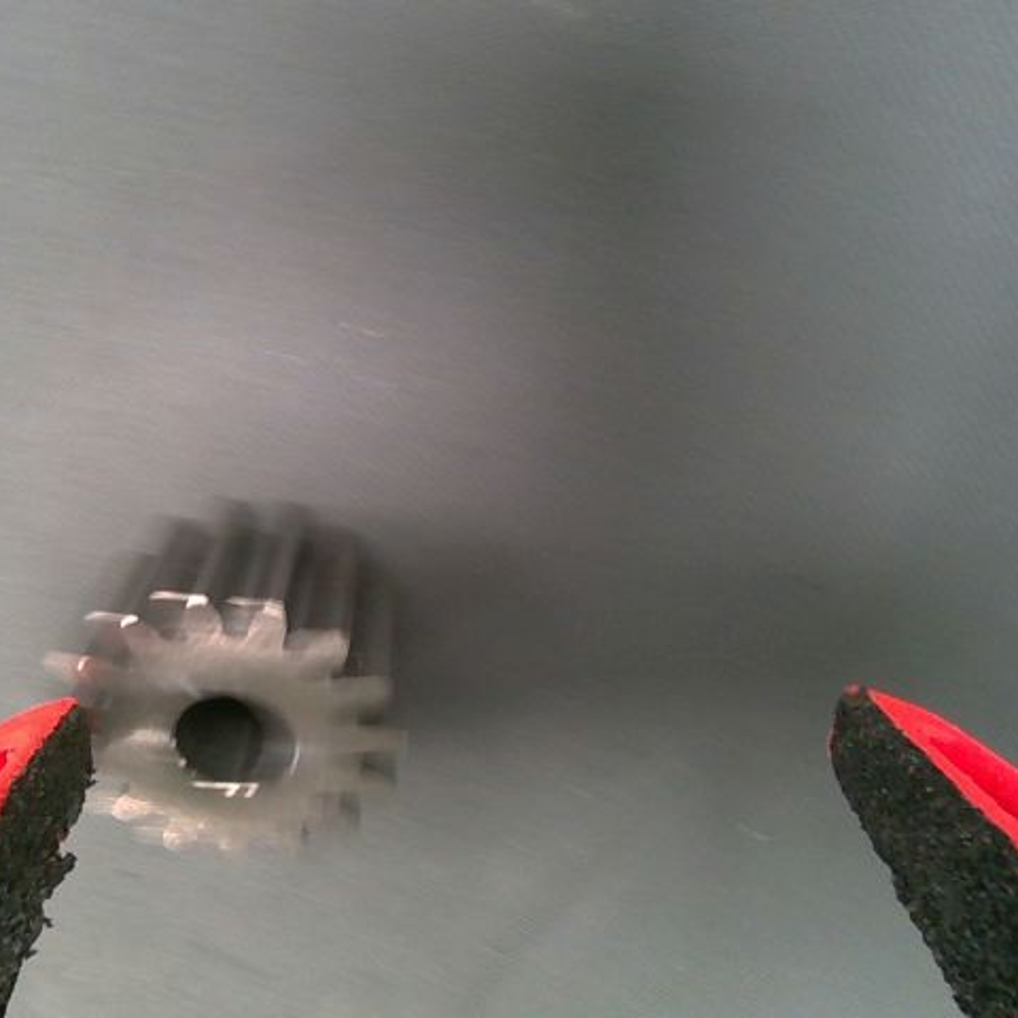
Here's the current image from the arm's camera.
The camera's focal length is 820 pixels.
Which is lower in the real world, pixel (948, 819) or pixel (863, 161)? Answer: pixel (863, 161)
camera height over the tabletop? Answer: 102 millimeters
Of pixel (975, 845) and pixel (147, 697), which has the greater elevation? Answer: pixel (975, 845)
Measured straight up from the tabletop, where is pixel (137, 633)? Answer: 23 millimeters
